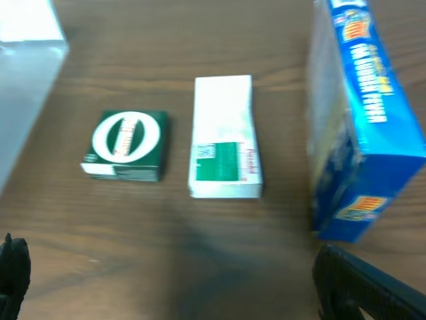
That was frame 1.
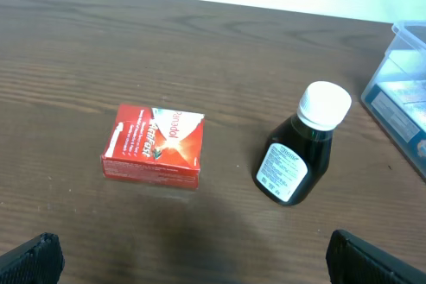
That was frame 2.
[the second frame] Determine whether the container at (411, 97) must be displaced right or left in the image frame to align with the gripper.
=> Left.
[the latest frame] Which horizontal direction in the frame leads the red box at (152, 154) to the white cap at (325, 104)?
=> Right.
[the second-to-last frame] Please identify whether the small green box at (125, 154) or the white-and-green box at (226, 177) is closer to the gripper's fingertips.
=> The white-and-green box.
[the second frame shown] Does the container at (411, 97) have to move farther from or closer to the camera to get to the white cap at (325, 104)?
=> Closer.
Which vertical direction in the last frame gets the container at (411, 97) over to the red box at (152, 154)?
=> Down.
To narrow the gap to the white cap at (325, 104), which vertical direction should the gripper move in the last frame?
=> Up.
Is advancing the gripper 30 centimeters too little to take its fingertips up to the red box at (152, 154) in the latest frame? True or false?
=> False.
